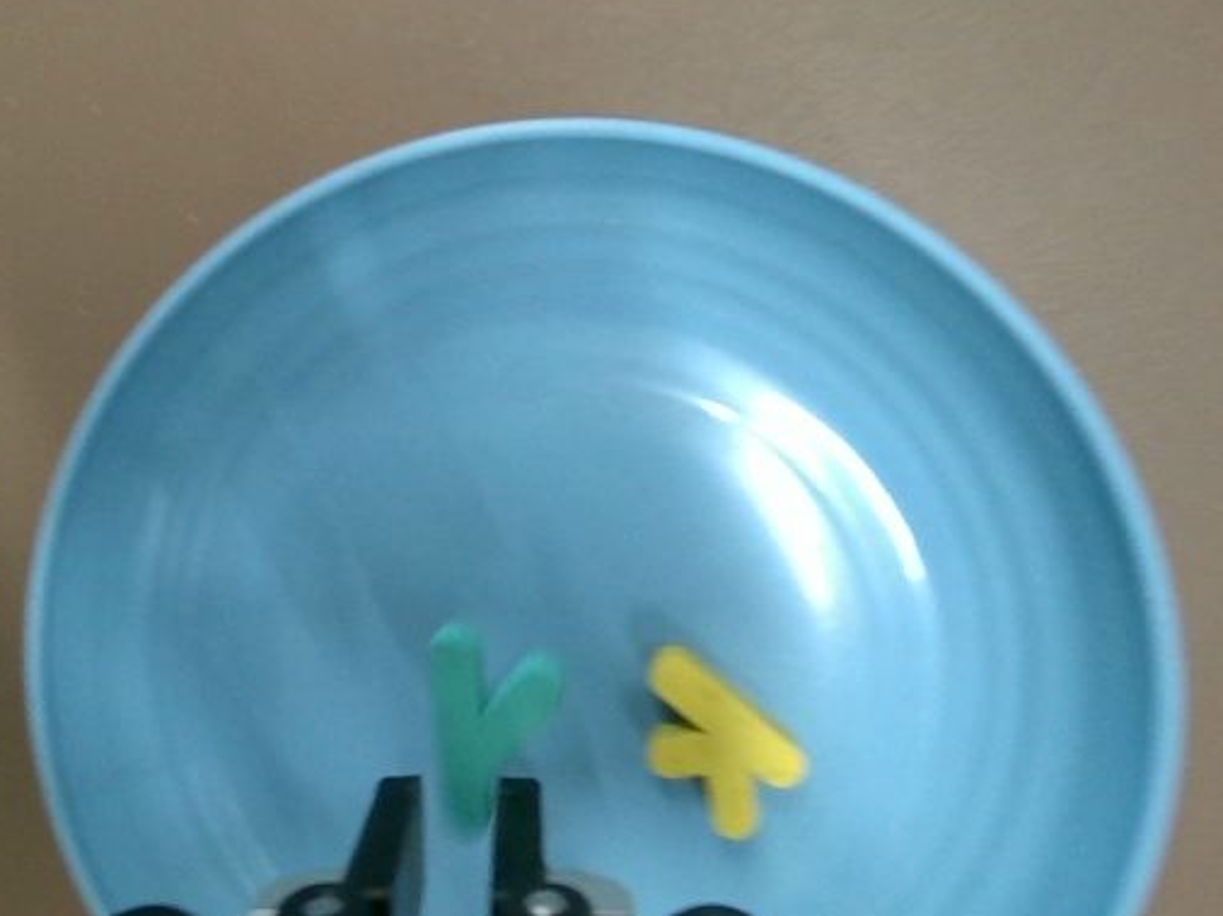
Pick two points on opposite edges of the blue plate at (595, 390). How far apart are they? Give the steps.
Physical span ~ 18.8 cm
Opposite edges: (61, 470), (1174, 640)
Apparent span = sqrt((1174 - 61)**2 + (640 - 470)**2) = 1126 px
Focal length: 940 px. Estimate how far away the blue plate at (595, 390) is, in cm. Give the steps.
Depth = focal length * physical span / apparent span = 940 * 18.8 / 1126 = 15.7 cm
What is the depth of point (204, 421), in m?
0.176
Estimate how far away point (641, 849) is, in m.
0.179
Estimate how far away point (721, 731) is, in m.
0.167
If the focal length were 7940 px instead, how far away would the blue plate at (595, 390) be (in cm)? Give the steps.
Depth = focal length * physical span / apparent span = 7940 * 18.8 / 1126 = 132.6 cm
